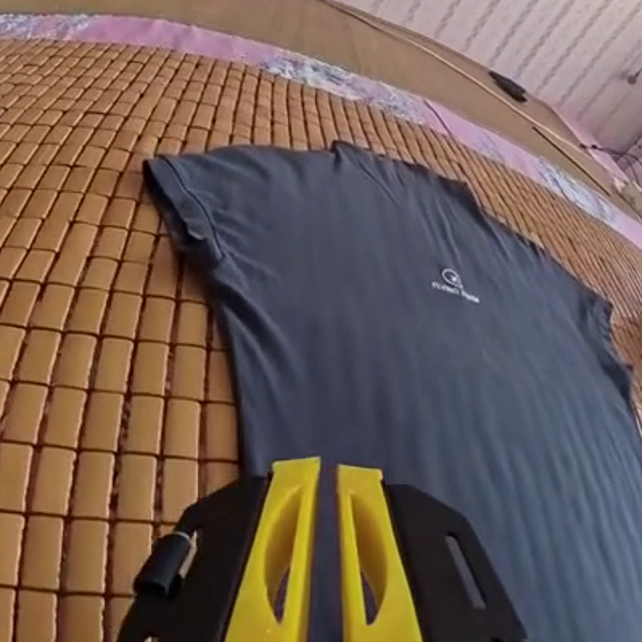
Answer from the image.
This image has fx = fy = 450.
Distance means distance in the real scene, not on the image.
> How far is pixel x=449, y=491 located from pixel x=338, y=375?
124 mm.
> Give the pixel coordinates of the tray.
This photo doesn't show any tray.
> Find the flat gray shirt and give the pixel.
x=428, y=349
